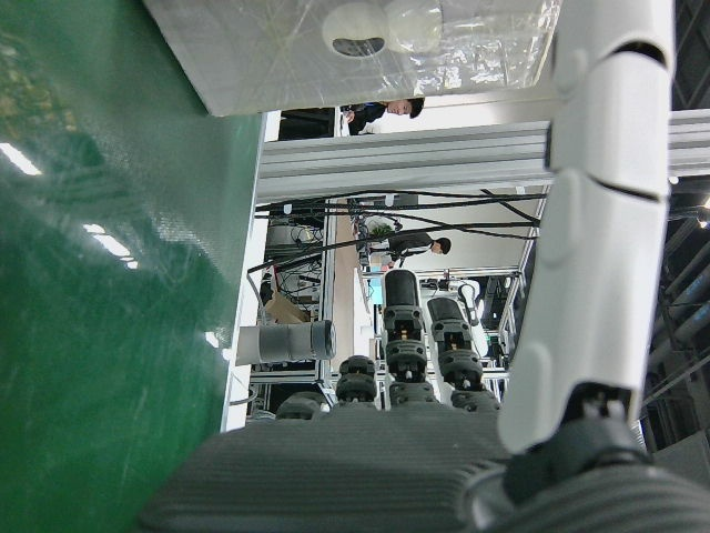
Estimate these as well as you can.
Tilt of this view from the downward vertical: 84°
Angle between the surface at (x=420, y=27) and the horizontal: 87°
